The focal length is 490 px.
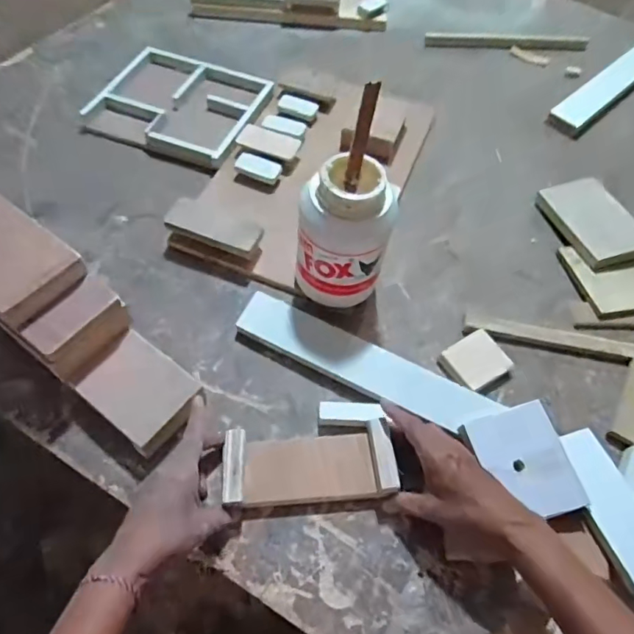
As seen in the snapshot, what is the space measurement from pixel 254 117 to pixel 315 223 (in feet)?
1.150

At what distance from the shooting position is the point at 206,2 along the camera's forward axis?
3.090 ft

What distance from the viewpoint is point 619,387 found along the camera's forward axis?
1.870ft

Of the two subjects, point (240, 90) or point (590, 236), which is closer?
point (590, 236)

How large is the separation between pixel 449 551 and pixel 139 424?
1.021ft

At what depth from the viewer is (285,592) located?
430mm

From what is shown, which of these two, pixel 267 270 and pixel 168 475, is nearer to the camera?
pixel 168 475

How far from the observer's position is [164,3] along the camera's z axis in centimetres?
96.7

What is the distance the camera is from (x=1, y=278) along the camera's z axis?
444 mm

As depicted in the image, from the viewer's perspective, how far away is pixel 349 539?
1.490 feet

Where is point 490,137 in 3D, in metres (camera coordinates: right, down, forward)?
(0.277, -0.286, 0.787)

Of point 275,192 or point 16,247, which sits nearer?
point 16,247

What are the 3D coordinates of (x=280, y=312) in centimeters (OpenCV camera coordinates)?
(-4.0, -0.4, 54.8)

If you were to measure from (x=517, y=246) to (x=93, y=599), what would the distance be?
0.596m

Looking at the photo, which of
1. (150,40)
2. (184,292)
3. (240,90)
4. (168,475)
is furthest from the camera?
(150,40)

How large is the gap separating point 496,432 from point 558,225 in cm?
35.6

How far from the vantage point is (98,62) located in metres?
0.831

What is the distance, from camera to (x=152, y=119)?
2.370 feet

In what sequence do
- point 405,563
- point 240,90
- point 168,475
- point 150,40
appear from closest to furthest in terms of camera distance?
point 168,475 < point 405,563 < point 240,90 < point 150,40

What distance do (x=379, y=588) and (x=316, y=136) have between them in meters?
0.598

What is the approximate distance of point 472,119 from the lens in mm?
808

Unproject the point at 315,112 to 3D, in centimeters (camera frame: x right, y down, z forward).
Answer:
(-0.2, -31.5, 76.2)

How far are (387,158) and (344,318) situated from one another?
282 mm
